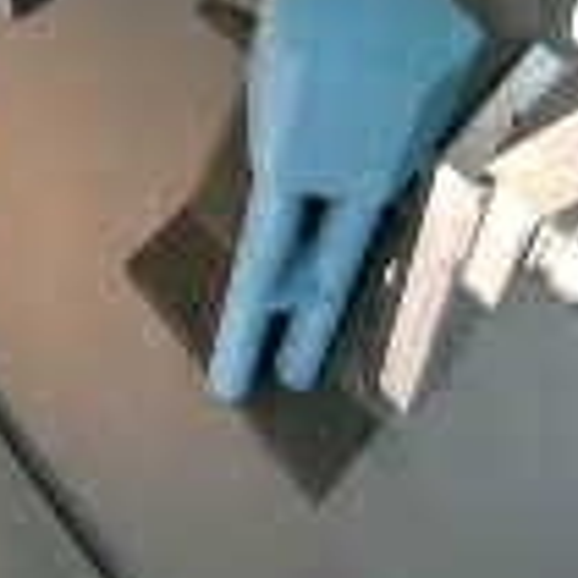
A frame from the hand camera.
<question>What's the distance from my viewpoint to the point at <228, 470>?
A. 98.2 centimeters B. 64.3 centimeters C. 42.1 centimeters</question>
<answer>C</answer>
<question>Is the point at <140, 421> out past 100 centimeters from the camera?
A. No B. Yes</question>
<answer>A</answer>
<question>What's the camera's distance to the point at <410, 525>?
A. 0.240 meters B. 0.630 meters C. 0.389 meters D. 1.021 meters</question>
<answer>C</answer>
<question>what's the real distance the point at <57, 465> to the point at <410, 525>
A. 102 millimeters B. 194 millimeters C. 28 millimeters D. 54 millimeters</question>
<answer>B</answer>
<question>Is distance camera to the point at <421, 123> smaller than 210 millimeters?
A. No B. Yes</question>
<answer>A</answer>
